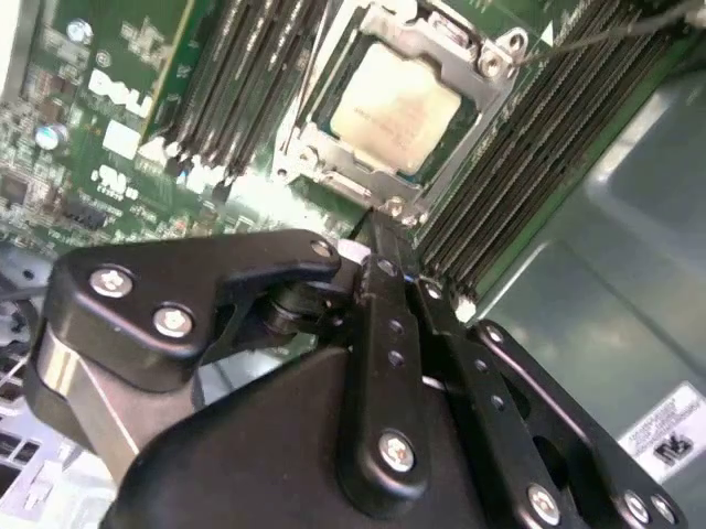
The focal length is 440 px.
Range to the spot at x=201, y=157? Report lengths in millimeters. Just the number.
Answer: 184
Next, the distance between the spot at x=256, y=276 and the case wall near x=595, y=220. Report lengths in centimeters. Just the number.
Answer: 15.5
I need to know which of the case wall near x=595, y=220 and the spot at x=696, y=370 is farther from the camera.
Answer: case wall near x=595, y=220
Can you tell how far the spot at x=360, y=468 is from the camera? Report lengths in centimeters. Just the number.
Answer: 6.0
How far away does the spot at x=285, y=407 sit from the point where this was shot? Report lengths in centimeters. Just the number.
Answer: 7.1
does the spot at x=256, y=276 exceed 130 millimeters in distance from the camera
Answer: no
